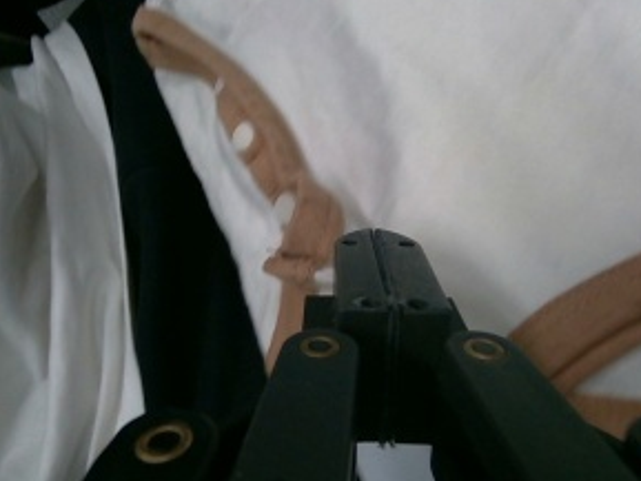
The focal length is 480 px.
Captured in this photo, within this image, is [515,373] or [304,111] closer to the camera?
[515,373]

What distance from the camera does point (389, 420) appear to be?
0.08 metres

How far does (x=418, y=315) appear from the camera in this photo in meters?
0.07

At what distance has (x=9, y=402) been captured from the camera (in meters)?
0.21

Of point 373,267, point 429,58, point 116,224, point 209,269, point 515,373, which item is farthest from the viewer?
point 116,224

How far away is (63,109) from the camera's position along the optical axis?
0.28 m

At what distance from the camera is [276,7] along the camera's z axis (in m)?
0.18

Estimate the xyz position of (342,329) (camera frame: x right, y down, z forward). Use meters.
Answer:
(0.004, 0.014, 0.076)

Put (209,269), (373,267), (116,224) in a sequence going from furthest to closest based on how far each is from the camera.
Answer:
(116,224)
(209,269)
(373,267)

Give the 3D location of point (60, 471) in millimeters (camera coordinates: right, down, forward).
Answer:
(-103, 91, 192)

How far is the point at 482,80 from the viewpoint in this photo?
0.14 metres

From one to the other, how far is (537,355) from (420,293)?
46 mm

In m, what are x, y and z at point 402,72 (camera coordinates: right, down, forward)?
(0.026, -0.052, 0.149)

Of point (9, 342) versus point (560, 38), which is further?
point (9, 342)

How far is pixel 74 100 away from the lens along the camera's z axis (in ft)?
0.95

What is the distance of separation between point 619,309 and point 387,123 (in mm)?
79

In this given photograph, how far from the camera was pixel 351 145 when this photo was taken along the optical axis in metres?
0.15

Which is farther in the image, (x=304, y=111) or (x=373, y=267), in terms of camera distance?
(x=304, y=111)

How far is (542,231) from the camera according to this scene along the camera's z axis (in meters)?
0.12

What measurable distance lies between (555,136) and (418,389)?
0.274 ft

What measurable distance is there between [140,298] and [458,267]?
14.3cm

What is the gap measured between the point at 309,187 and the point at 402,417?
0.246 ft

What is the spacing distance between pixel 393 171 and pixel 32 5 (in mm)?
329
